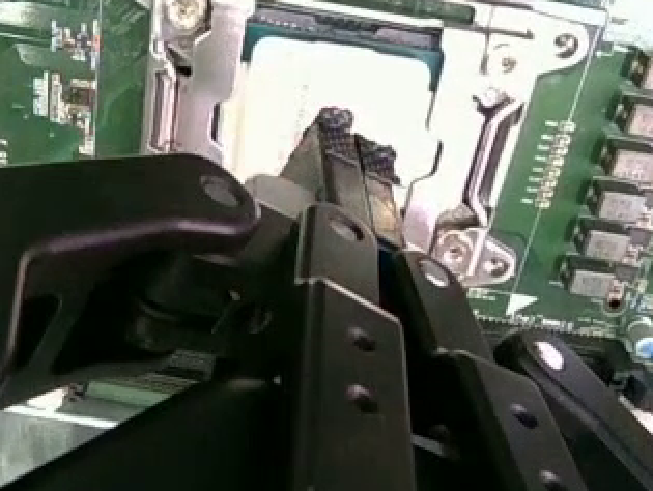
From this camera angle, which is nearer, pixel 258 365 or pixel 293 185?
pixel 258 365

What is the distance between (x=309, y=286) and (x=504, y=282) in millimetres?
119

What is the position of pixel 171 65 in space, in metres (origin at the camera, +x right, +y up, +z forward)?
(-0.034, 0.039, 0.177)

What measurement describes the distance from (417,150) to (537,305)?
56 mm

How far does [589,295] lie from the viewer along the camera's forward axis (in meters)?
0.201

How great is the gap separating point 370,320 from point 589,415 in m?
0.035

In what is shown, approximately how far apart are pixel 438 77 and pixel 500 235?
0.150ft

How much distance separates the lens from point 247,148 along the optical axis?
0.184m

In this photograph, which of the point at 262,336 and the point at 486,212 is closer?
the point at 262,336

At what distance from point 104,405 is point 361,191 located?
0.394ft

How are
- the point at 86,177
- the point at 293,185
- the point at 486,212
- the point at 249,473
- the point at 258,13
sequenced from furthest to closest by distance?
the point at 486,212 → the point at 258,13 → the point at 293,185 → the point at 86,177 → the point at 249,473

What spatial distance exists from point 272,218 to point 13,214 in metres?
0.043

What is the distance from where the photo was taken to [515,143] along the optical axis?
18.6cm

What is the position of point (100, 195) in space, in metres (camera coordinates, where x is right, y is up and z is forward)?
(-0.027, 0.006, 0.097)

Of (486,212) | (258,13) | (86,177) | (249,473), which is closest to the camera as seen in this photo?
(249,473)

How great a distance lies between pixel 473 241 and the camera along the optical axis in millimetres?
198

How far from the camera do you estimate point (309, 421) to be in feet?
0.249

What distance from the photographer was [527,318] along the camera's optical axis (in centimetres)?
21.3

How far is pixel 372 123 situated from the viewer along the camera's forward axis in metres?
0.181

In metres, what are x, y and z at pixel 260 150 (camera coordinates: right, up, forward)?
(-0.015, 0.021, 0.184)

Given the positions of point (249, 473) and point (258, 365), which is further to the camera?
point (258, 365)

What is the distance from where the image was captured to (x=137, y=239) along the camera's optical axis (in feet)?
0.314

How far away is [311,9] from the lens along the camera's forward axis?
172 millimetres
